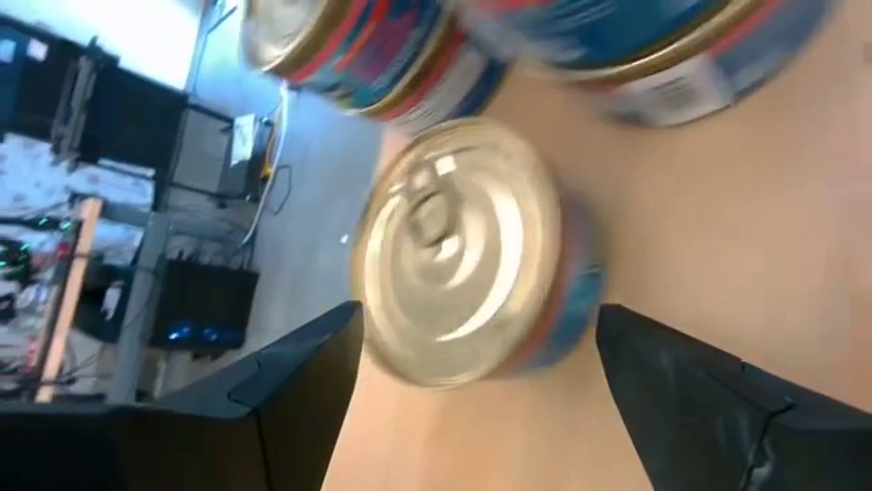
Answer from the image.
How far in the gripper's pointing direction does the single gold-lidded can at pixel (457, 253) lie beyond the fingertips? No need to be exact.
Roughly 0.02 metres
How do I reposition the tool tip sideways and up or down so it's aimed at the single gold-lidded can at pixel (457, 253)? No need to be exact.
Left 0.01 metres; up 0.01 metres
